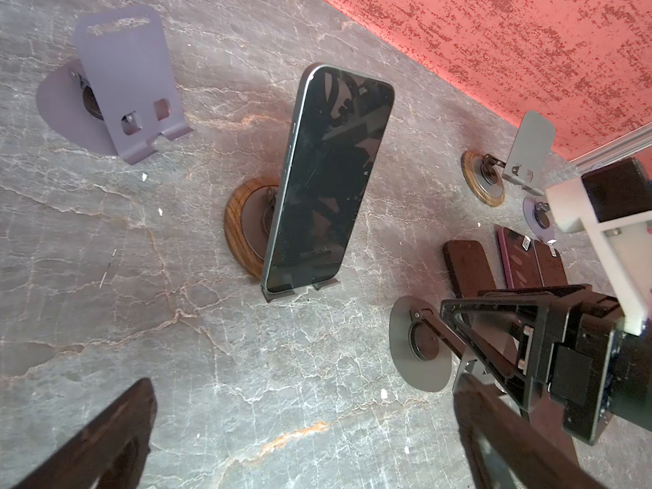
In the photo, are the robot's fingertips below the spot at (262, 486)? no
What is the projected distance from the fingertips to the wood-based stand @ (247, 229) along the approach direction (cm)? 15.7
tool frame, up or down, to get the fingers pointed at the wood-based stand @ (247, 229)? down
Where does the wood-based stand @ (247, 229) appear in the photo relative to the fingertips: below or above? above
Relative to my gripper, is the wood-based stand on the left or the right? left
